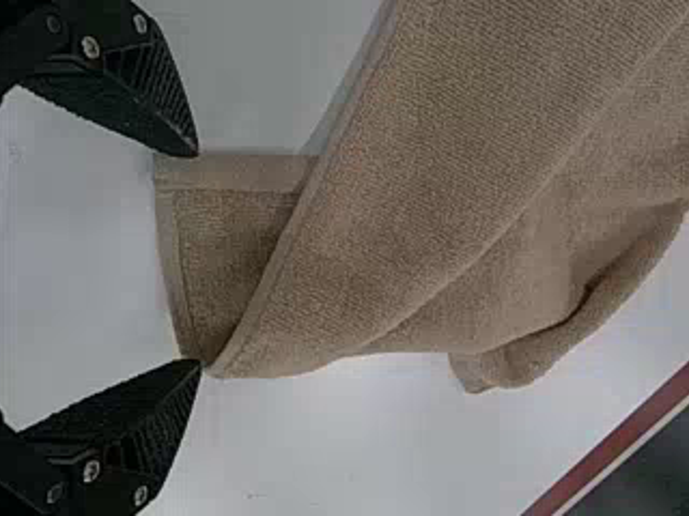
1. Report the depth value at pixel (403, 443). Use centimetres.
36.0
2. Find how much deeper pixel (644, 448) is than pixel (263, 102) in this image. Use centimetres.
236.9
3. Which is the more faraway one, pixel (672, 437) or pixel (304, 117)?
pixel (672, 437)
4. Pixel (214, 342): how much farther than pixel (362, 91)? Use centimetres.
3.8
5. What is the true 3D distance from pixel (644, 448) to pixel (263, 102)? Use centimetres.
317.8
6. What is the direct line distance between pixel (672, 437) and pixel (214, 342)? Use centimetres.
326.2
7. Not the pixel distance, the real one: how far is pixel (403, 443) from pixel (362, 91)? Use centimetres.
27.1
